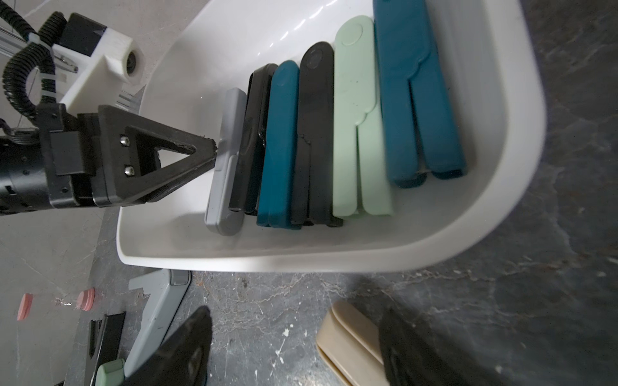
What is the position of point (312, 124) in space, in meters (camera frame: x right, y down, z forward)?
(0.012, -0.050, 0.168)

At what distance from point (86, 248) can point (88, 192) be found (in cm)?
57.6

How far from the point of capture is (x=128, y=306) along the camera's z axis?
361mm

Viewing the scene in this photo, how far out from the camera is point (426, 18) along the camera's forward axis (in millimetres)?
133

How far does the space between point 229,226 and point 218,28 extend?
205 mm

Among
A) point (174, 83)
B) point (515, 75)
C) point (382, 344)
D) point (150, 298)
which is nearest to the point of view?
point (515, 75)

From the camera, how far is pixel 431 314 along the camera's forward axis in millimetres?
127

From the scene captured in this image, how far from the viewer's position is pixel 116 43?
17.6 cm

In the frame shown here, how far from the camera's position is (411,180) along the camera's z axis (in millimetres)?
126

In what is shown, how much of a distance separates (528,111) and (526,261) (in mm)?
85

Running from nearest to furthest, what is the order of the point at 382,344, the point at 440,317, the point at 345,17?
the point at 382,344 < the point at 440,317 < the point at 345,17

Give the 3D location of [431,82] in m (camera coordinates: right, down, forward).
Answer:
(0.077, -0.060, 0.124)

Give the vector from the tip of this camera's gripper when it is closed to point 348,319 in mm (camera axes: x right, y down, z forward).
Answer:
(31, 22, 38)

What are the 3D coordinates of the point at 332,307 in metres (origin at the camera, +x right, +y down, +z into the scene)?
(0.022, 0.068, 0.138)

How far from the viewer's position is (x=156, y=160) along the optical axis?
0.18 metres

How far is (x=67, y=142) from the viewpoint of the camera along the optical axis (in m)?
0.14

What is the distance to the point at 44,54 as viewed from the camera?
16.0cm

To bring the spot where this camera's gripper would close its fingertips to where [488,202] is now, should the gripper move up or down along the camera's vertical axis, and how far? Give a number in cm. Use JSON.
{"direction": "up", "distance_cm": 4.8}

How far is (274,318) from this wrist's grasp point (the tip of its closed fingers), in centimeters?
10.9

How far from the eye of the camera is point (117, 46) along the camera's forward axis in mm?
176

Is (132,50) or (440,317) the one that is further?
(132,50)

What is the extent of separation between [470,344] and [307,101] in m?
0.18

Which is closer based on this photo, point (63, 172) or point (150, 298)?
point (63, 172)

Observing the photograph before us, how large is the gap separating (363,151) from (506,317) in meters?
0.11

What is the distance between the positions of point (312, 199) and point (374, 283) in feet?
0.22

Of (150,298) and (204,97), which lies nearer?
(150,298)

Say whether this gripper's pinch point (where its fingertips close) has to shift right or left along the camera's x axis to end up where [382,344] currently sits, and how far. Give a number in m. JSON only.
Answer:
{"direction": "right", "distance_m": 0.036}
